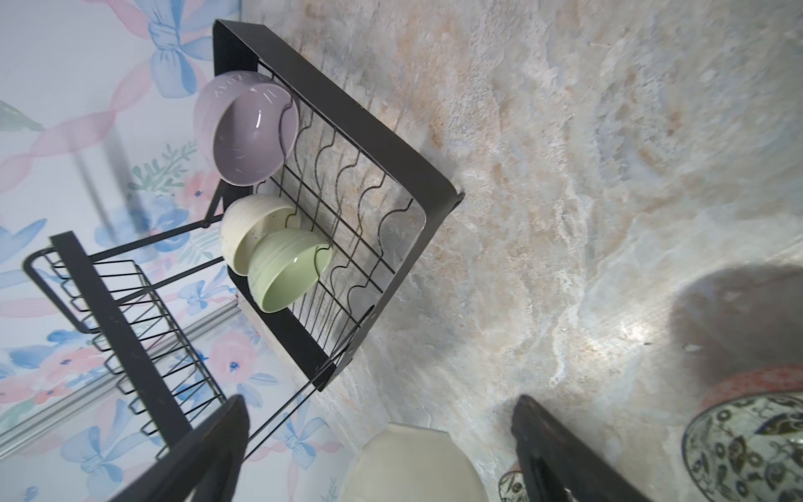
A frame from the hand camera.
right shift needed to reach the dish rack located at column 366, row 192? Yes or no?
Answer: no
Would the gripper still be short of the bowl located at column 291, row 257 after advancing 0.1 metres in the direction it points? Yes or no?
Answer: yes
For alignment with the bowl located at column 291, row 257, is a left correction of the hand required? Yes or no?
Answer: yes
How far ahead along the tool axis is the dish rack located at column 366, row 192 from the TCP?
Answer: 26.5 centimetres
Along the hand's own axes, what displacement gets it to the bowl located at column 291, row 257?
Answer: left 11.0 centimetres, down 6.4 centimetres and forward 22.7 centimetres
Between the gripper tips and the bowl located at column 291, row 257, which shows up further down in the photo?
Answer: the gripper tips
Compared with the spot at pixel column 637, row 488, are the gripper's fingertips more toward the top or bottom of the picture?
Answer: top
